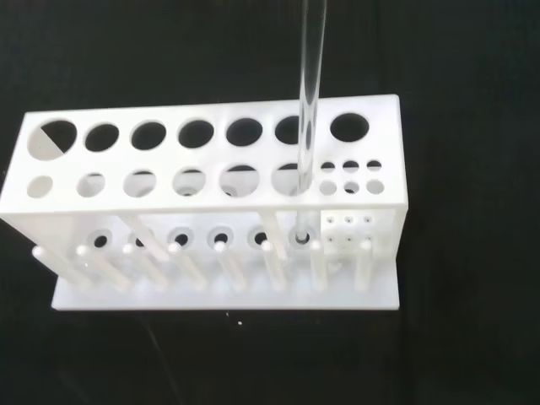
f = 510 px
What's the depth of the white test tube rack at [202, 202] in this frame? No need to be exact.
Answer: 276 mm
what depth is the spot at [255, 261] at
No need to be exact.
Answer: 348 mm
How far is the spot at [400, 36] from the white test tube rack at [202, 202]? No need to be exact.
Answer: 256 mm
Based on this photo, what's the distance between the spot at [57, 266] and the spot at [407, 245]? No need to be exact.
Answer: 222 mm
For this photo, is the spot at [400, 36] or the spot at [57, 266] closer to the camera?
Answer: The spot at [57, 266]
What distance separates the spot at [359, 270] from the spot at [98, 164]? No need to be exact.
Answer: 163 mm
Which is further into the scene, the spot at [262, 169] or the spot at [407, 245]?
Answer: The spot at [407, 245]
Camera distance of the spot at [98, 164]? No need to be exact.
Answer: 298 mm
